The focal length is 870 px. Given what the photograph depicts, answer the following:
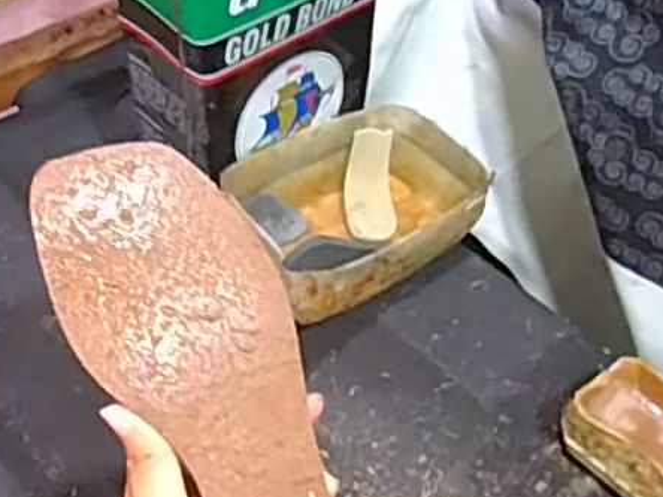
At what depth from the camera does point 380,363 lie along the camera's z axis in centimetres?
61.7

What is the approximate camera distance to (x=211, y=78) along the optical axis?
1.840ft

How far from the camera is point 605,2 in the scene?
2.342 ft

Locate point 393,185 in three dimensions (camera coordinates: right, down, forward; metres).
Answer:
(0.045, -0.051, 0.713)

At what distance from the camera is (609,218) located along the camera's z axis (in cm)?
74.4

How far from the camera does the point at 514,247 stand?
0.926m

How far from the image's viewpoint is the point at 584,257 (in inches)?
35.52

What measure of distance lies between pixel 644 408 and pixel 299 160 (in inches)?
11.38

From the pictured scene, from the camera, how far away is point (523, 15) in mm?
836

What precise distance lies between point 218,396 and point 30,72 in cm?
57.3

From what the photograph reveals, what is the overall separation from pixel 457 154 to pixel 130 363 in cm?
39.4

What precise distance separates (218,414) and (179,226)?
0.077 metres

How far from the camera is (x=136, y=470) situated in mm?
326

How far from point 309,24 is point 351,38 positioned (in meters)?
0.079

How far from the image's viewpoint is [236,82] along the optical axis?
1.906ft

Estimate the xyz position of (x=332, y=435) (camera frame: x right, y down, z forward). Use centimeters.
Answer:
(-0.3, 12.5, 59.7)

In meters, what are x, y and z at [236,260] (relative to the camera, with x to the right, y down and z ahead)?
(-0.040, 0.005, 0.352)
